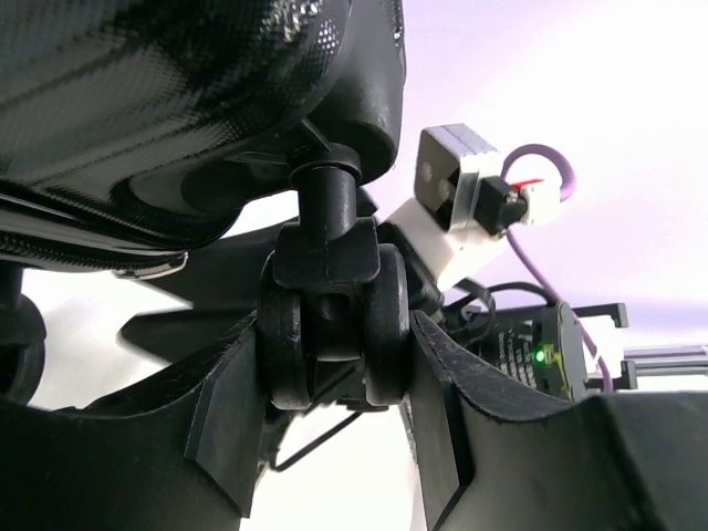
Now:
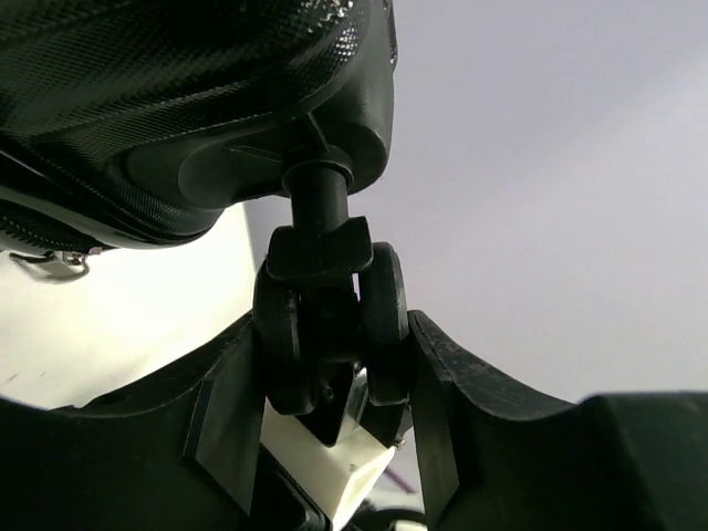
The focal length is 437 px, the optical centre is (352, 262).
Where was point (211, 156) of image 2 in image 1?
moved
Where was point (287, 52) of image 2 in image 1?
moved
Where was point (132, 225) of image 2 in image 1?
moved
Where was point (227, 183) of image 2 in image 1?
moved
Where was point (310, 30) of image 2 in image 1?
moved
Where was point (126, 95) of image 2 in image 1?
moved
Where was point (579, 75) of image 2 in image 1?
out of view
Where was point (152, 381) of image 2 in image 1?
on the gripper
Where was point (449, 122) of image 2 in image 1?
out of view
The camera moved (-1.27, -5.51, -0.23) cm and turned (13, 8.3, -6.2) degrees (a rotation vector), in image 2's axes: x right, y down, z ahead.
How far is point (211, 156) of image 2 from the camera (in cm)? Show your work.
Match in image 1: it moved, so can't triangulate
Depth by eye ≈ 12.7 cm
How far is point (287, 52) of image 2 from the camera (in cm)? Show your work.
Match in image 1: it moved, so can't triangulate
Depth by eye ≈ 8.9 cm
